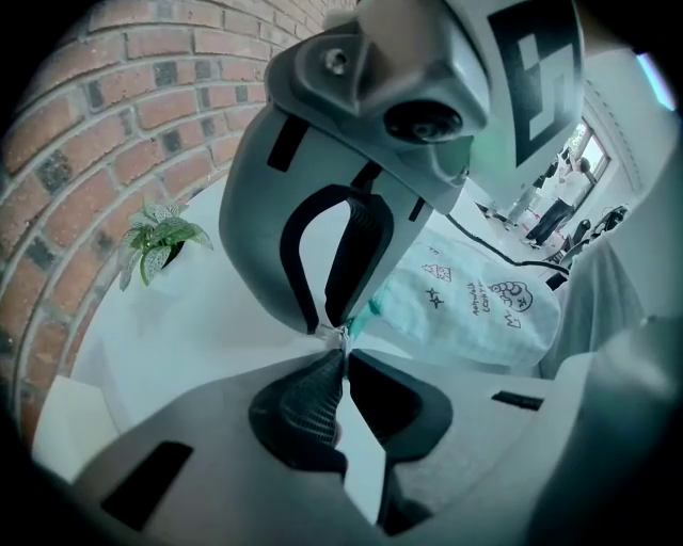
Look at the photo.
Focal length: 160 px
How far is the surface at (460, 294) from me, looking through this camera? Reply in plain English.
Roughly 11.9 cm from the viewpoint.
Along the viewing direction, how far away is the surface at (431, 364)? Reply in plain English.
About 11.3 cm from the camera.
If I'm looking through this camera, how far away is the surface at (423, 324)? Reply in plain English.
11.6 cm.
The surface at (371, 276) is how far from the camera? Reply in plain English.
Its depth is about 10.6 cm.
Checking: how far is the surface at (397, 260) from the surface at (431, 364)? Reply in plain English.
Around 9.2 cm.
